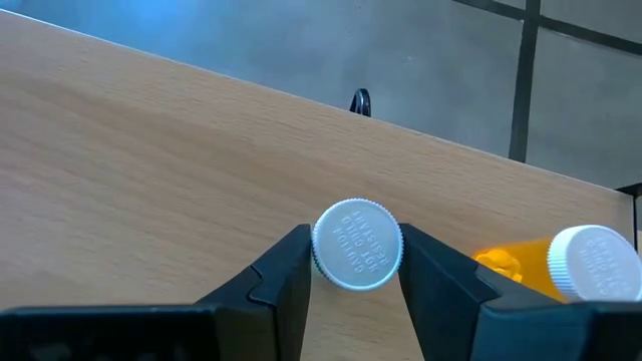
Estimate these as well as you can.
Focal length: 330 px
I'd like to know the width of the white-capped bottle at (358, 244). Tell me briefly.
26 mm, roughly.
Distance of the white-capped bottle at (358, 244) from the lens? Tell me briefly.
Looks like 92 mm.
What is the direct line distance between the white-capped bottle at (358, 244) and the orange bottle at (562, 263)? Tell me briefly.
Roughly 64 mm in a straight line.
